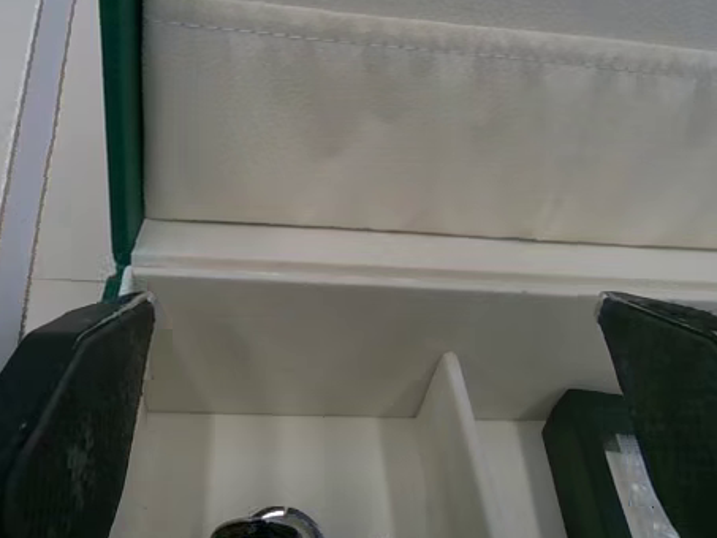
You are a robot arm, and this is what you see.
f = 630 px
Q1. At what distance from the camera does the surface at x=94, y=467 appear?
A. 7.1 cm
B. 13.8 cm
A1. A

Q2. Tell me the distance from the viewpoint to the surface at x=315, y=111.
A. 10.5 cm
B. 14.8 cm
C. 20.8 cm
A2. B

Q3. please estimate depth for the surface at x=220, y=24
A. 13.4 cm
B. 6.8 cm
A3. A

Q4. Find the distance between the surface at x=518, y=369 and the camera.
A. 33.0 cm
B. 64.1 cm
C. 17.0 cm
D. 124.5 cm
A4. C

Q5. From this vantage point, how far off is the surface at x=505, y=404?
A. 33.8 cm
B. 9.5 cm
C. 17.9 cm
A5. C

